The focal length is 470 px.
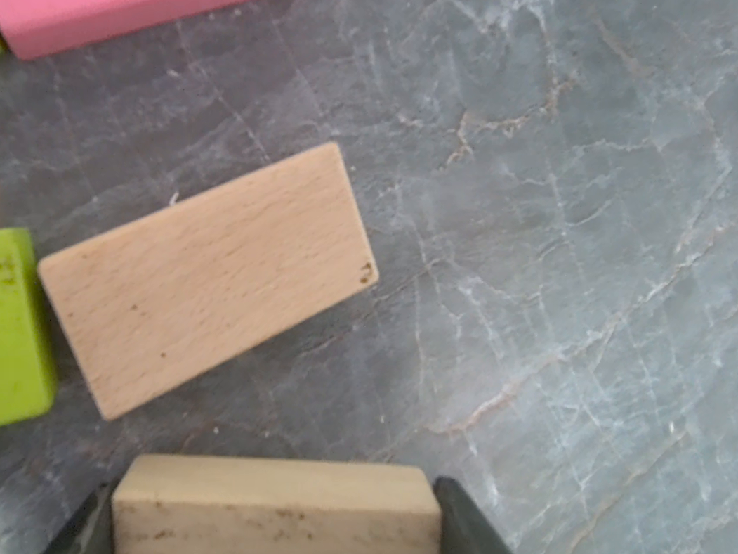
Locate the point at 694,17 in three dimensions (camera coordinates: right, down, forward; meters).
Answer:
(0.097, -0.075, 0.165)

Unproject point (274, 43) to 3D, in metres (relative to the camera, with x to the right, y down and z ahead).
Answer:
(-0.021, -0.048, 0.098)

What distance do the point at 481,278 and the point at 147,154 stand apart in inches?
3.52

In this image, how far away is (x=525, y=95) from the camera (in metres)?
0.135

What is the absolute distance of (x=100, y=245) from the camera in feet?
0.240

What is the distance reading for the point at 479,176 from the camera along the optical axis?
5.12 inches

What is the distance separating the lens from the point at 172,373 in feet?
0.269

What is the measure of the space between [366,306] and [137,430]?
0.191ft

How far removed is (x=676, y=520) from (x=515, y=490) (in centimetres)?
7.3

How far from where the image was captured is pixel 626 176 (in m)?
0.157

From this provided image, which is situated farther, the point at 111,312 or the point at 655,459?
the point at 655,459

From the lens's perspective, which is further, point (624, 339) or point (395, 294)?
point (624, 339)

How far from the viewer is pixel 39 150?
77mm

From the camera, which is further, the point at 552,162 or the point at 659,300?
the point at 659,300

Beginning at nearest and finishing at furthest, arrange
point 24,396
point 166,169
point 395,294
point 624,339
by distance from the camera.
point 24,396 < point 166,169 < point 395,294 < point 624,339

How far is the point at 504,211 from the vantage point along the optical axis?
0.135 meters

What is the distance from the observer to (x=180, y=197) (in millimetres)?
92

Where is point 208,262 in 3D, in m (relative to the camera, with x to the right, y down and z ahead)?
(-0.030, -0.003, 0.083)

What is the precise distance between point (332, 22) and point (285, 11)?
1.1 centimetres

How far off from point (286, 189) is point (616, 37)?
115 mm

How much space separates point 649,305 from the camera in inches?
6.60

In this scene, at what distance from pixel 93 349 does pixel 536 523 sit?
13.4 cm

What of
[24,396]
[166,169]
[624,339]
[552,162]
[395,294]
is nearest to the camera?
[24,396]
